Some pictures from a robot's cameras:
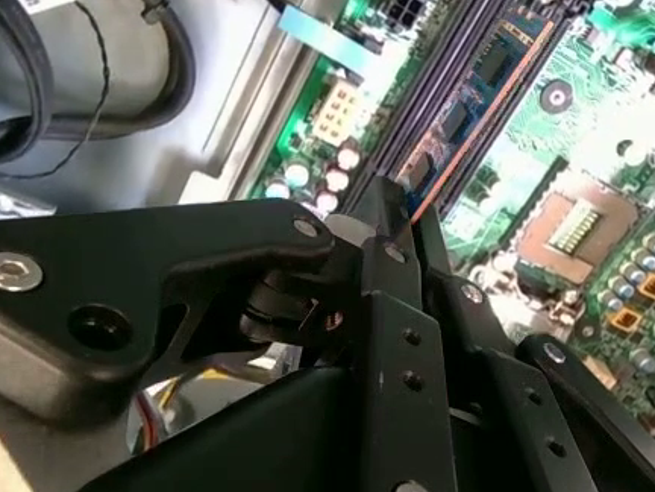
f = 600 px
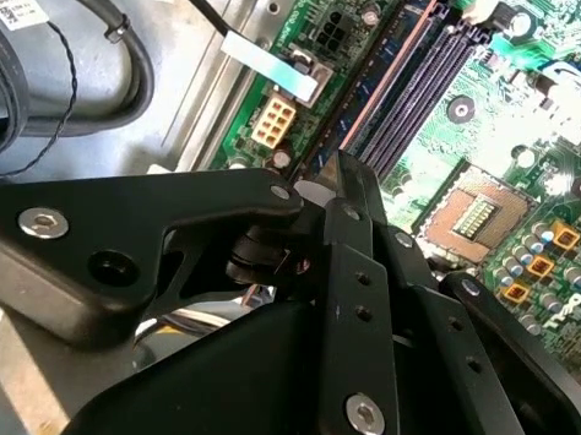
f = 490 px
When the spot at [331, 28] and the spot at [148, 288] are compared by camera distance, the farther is the spot at [331, 28].
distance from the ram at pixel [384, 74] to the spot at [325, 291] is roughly 94 millimeters
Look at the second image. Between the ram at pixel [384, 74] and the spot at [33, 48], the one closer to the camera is the ram at pixel [384, 74].
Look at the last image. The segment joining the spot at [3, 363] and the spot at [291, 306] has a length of 43 millimeters.
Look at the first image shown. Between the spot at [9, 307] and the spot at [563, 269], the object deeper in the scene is the spot at [563, 269].
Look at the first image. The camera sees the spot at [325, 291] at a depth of 111 millimeters.
